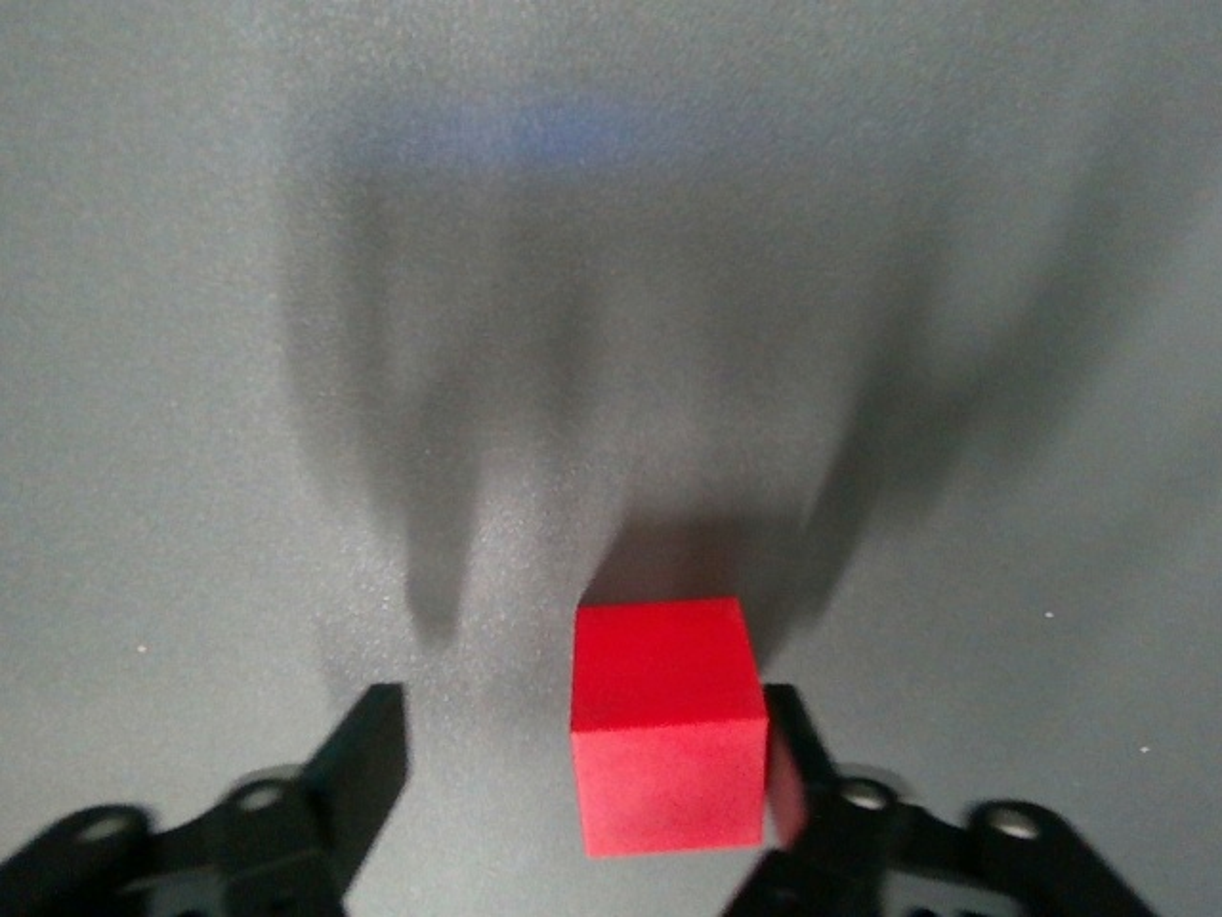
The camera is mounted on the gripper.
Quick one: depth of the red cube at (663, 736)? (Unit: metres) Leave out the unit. 0.126
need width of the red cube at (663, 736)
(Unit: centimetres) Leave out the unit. 3.3
